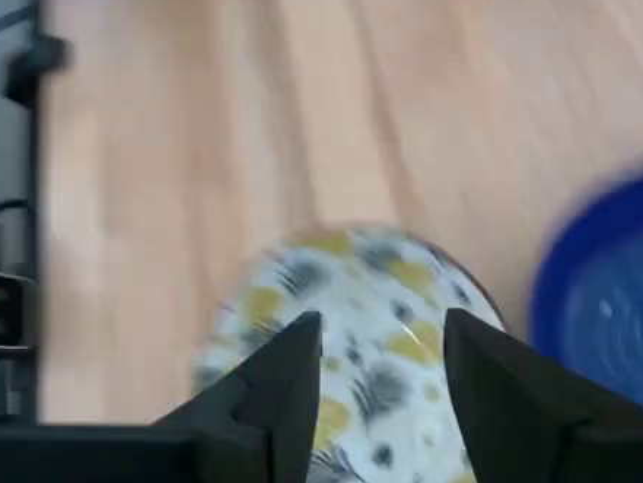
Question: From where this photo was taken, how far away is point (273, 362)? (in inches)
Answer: 3.0 in from the camera.

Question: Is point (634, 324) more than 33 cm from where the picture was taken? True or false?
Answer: False

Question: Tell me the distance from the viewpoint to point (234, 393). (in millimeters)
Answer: Depth: 67 mm.

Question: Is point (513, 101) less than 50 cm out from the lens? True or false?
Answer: True

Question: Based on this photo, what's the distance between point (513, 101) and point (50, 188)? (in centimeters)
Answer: Approximately 29.3 cm.

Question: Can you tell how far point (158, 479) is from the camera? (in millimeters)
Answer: I'd say 36 mm.

